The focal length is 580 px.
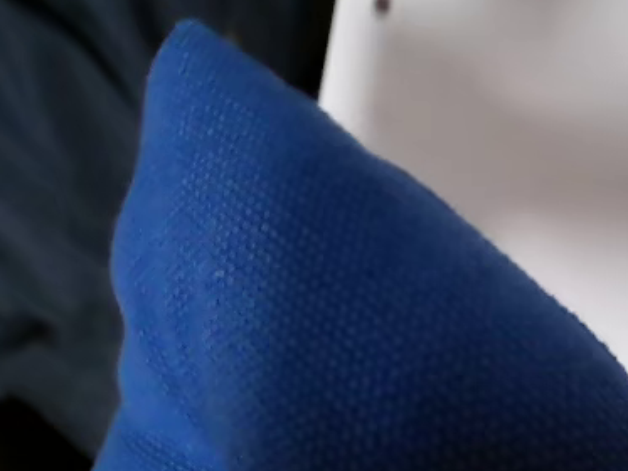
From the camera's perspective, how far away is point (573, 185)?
7.93 inches

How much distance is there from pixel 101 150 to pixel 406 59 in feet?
0.895

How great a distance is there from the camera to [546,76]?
196 millimetres

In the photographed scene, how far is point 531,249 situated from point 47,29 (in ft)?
1.057

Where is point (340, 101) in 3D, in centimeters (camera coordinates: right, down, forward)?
(1.2, -6.1, 26.8)

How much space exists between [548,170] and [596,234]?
0.029 metres

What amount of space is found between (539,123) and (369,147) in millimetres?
83

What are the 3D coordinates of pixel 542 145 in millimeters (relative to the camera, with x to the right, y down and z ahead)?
(82, -33, 205)

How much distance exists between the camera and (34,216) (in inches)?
19.63

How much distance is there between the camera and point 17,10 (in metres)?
0.381

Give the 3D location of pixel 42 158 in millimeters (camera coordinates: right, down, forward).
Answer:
(-197, -56, 453)

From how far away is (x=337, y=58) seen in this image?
262 millimetres

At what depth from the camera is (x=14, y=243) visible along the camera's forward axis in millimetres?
532

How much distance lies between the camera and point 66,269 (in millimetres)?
540

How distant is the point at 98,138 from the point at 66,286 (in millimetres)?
191

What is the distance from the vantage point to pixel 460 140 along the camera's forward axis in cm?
23.0

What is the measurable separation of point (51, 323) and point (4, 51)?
1.040 feet

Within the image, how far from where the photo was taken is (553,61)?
0.632 feet
